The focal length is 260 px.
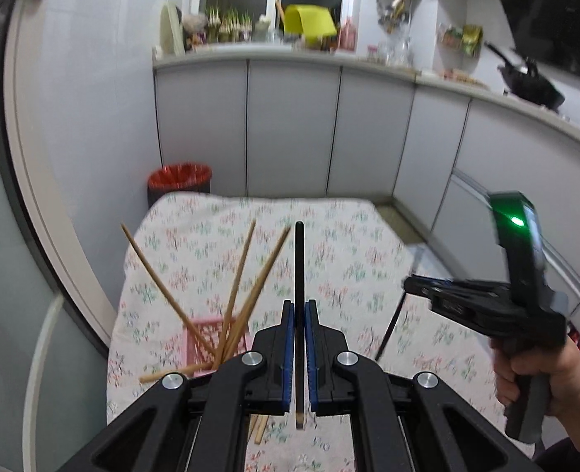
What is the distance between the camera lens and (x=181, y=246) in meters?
0.515

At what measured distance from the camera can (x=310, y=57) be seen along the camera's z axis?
34.34 inches

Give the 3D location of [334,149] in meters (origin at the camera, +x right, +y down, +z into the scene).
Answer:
(0.209, -0.411, 1.157)

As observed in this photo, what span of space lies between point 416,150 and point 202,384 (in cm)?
130.1

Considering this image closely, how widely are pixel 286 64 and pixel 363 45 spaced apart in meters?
0.839

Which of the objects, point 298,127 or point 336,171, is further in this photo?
point 336,171

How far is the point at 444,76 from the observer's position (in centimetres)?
108.0

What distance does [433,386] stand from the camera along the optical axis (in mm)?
55

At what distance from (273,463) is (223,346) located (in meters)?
0.159

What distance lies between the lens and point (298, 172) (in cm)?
119.6

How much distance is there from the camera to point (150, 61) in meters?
0.730

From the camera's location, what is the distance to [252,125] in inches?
40.36

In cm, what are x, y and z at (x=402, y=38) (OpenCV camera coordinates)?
(72.6, -132.8, 119.8)

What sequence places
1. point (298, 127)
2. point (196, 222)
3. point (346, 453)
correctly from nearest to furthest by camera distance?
point (346, 453) < point (196, 222) < point (298, 127)

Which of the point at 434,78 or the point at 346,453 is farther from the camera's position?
the point at 434,78

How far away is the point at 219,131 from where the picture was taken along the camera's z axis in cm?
101.2

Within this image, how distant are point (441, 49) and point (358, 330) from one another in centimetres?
168.3
